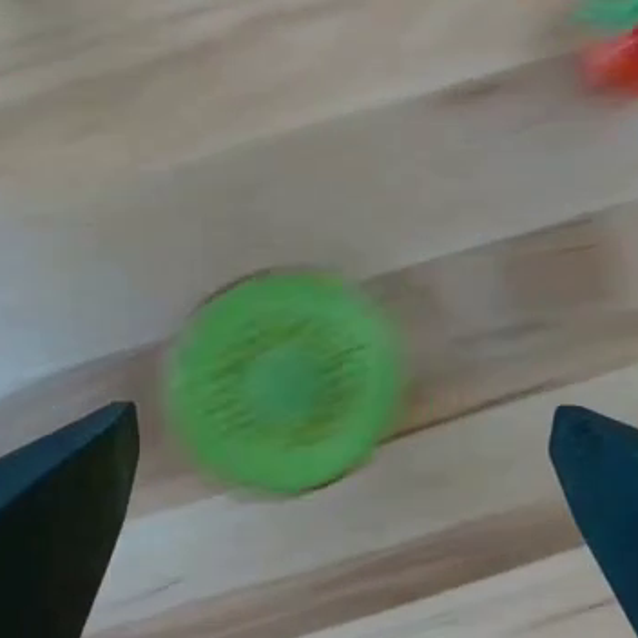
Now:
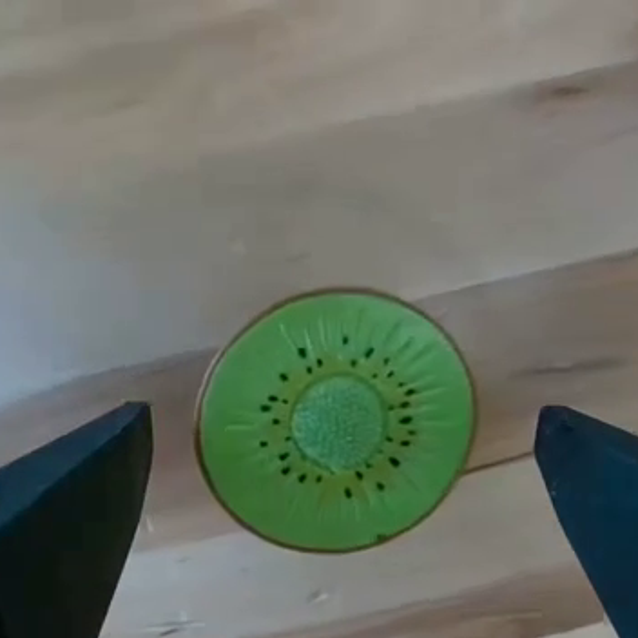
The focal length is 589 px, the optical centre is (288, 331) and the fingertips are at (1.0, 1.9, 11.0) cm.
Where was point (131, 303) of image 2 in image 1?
[109, 299]
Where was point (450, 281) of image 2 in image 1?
[394, 262]
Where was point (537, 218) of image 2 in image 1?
[462, 203]
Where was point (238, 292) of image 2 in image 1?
[205, 283]
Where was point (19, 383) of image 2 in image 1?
[12, 376]
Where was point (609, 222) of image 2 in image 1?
[521, 203]
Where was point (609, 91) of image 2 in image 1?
[515, 90]
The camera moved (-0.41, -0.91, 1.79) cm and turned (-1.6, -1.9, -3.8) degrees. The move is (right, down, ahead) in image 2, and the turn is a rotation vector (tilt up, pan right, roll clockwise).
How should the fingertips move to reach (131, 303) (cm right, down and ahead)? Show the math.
Same point in image 1: (109, 299)
Lens distortion: small
With the camera's turn undone = (109, 299) rotated by (1.6, 1.9, 3.8) degrees = (133, 272)
Disparity in y = 272 - 303 = -31 px
Pixels from centre = 272 - 331 = -59 px
Depth = (focal length * move down - pixels from centre * move ahead) / disparity = (589 * (-0.91) - (-59) * 1.79) / (-31) = (-535.99 - (-105.61)) / (-31) = -430.38 / (-31) = 13.9 cm
Right of the camera = (x - centre x) * depth / focal length = (131 - 288) * 13.9 / 589 = -3.7 cm
Down from the camera = (y - centre y) * depth / focal length = (303 - 331) * 13.9 / 589 = -0.7 cm
From the fingertips = (right, down, depth) - fingertips = (-3.7, -0.7, 13.9) - (1.0, 1.9, 11.0) = (-4.7, -2.6, 2.9) cm
Would closing now pinch that exact spot? no
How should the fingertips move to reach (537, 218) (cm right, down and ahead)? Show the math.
Same point in image 1: (462, 203)
Lens distortion: small
With the camera's turn undone = (462, 203) rotated by (1.6, 1.9, 3.8) degrees = (493, 197)
Disparity in x = 493 - 537 = -44 px
Pixels from centre = 493 - 288 = 205 px
Depth = (focal length * move right - pixels from centre * move ahead) / disparity = (589 * (-0.41) - 205 * 1.79) / (-44) = (-241.49 - 366.95) / (-44) = -608.44 / (-44) = 13.8 cm
Right of the camera = (x - centre x) * depth / focal length = (537 - 288) * 13.8 / 589 = 5.8 cm
Down from the camera = (y - centre y) * depth / focal length = (218 - 331) * 13.8 / 589 = -2.6 cm
From the fingertips = (right, down, depth) - fingertips = (5.8, -2.6, 13.8) - (1.0, 1.9, 11.0) = (4.8, -4.5, 2.8) cm
Would closing now pinch that exact spot? no
